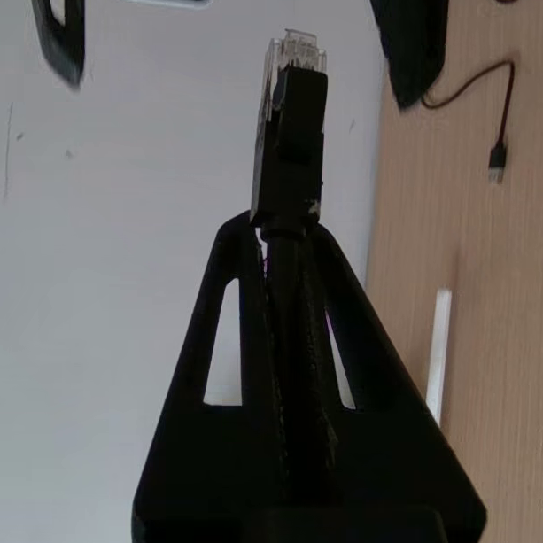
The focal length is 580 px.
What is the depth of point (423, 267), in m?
0.514
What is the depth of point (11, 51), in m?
0.541
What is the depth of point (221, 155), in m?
0.579
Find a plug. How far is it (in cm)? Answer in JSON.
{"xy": [500, 147], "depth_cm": 43.6}
